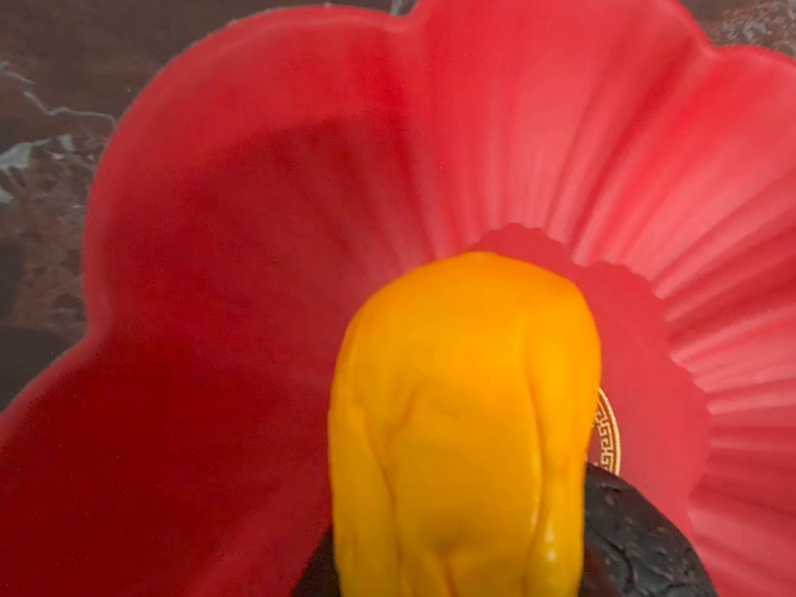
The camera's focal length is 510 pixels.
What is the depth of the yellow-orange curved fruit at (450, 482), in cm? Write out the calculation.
Actual size ≈ 3.4 cm
Edges: (331, 482), (583, 482)
Apparent size = 583 − 331 = 252 px
Distance = focal length × actual size ÷ apparent size = 510 × 3.4 ÷ 252 = 6.9 cm
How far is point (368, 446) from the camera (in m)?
0.068
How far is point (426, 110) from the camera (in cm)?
13.3
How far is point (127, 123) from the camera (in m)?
0.095
